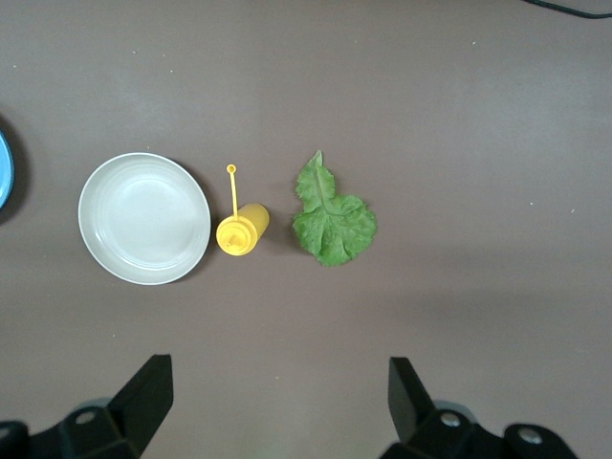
> Calculate the gripper-frame translation, excluding approach, that aligns the gripper with the yellow plastic squeeze bottle at (241, 229). Report lengths in cm.
left 6.2 and up 3.1
> How far must the fingertips go to be at the lettuce at (335, 229) in cm? Just the number.
40.1
